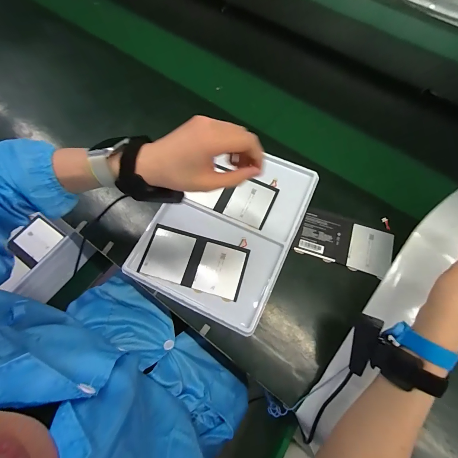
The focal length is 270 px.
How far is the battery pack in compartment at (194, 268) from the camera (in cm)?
46.1
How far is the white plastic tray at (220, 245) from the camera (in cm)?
47.6
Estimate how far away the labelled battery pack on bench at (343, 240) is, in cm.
47.2
